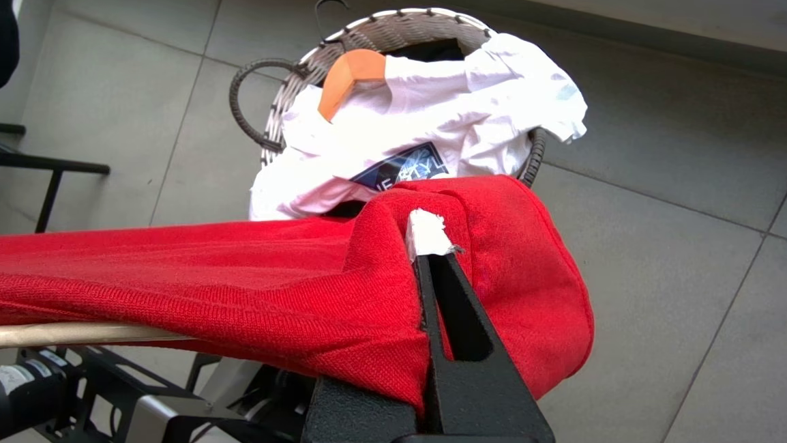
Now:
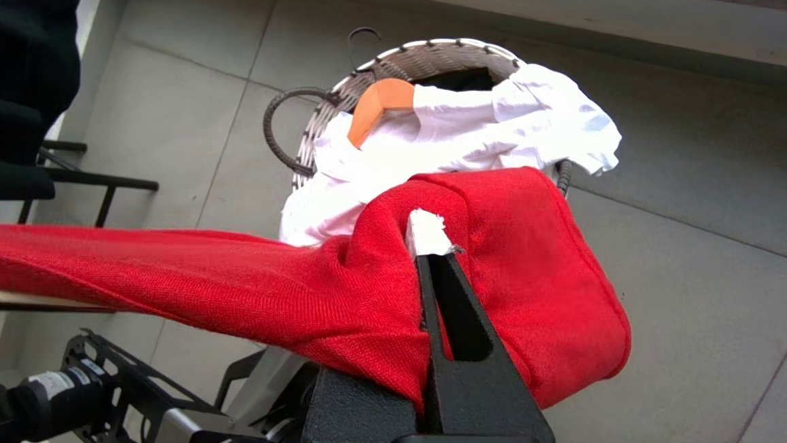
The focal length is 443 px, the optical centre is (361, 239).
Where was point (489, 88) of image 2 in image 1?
[461, 58]
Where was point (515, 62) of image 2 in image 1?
[486, 32]
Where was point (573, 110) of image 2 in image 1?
[545, 78]
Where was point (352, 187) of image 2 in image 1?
[325, 161]
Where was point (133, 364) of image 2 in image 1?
[98, 352]
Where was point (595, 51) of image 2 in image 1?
[554, 26]
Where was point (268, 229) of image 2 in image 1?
[235, 210]
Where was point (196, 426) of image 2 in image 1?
[171, 412]
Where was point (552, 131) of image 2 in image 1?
[524, 99]
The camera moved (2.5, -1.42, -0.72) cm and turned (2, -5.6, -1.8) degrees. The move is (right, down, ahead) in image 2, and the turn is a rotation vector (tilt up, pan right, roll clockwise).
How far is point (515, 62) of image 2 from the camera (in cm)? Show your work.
Same point in image 1: (486, 32)
Lens distortion: small
Without the rotation = (486, 32) rotated by (-2, 5.6, 1.8) degrees = (538, 49)
Disparity in x = 538 - 515 = 23 px
Pixels from centre = 538 - 361 = 177 px
Depth = (focal length * move right - pixels from centre * move ahead) / disparity = (443 * 2.5 - 177 * (-0.72)) / 23 = (1107.5 - (-127.44)) / 23 = 1234.94 / 23 = 53.7 cm
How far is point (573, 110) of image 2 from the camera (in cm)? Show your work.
Same point in image 1: (545, 78)
Lens distortion: small
Without the rotation = (545, 78) rotated by (-2, 5.6, 1.8) degrees = (600, 95)
Disparity in x = 600 - 573 = 27 px
Pixels from centre = 600 - 361 = 239 px
Depth = (focal length * move right - pixels from centre * move ahead) / disparity = (443 * 2.5 - 239 * (-0.72)) / 27 = (1107.5 - (-172.08)) / 27 = 1279.58 / 27 = 47.4 cm
